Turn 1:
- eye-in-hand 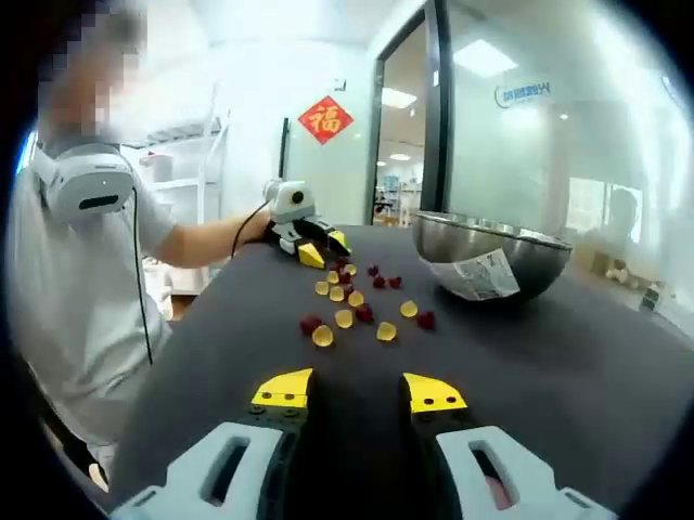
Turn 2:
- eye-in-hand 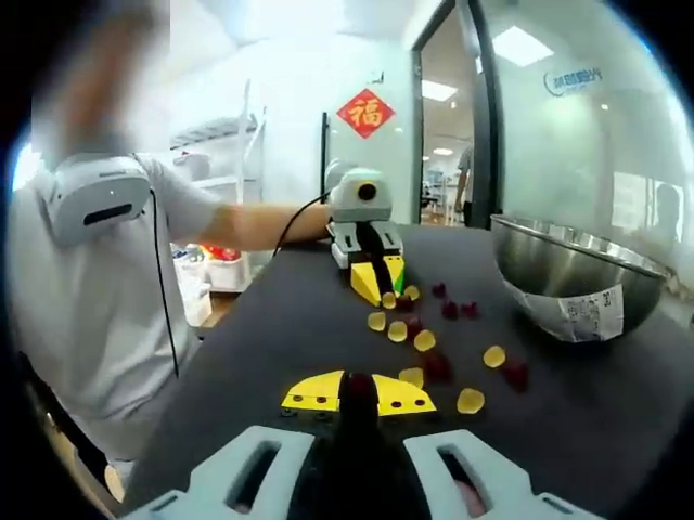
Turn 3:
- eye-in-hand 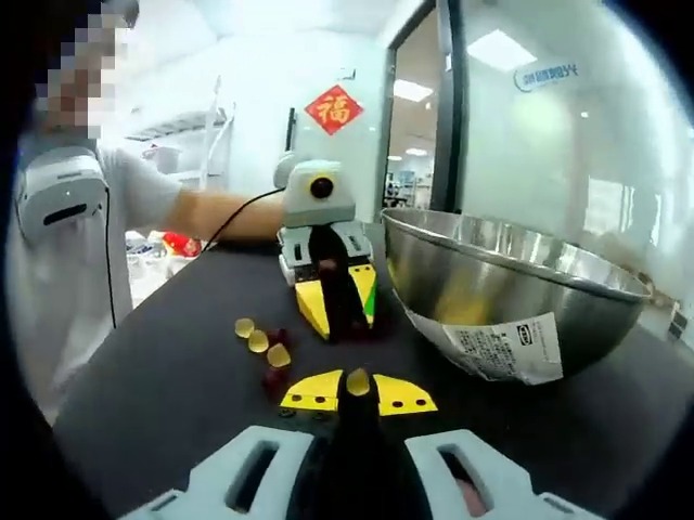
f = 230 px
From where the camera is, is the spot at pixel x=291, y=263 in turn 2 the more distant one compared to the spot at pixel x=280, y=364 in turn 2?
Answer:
yep
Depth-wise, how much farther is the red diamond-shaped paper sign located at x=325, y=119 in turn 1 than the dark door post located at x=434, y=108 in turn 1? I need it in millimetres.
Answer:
821 millimeters
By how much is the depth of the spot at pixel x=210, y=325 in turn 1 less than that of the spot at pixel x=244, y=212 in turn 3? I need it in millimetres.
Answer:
171 millimeters
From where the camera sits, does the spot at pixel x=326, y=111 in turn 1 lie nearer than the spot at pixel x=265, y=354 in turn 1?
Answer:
nope
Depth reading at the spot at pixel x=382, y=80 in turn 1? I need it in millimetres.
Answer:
1545 millimeters
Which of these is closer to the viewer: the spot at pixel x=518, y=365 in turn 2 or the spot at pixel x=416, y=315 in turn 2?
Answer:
the spot at pixel x=518, y=365 in turn 2
